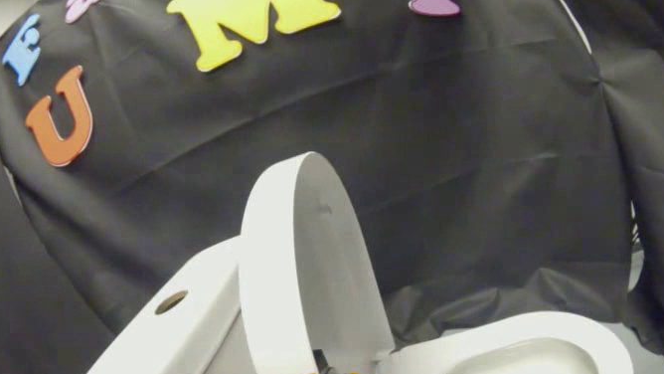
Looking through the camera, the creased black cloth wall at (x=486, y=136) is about 88 cm away.
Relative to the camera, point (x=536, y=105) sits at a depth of 79 cm.
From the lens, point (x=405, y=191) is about 93 cm away.
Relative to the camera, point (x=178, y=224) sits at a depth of 92 cm.
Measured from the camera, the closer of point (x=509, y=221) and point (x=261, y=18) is point (x=261, y=18).
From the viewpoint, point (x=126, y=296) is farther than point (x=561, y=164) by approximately 17 cm.
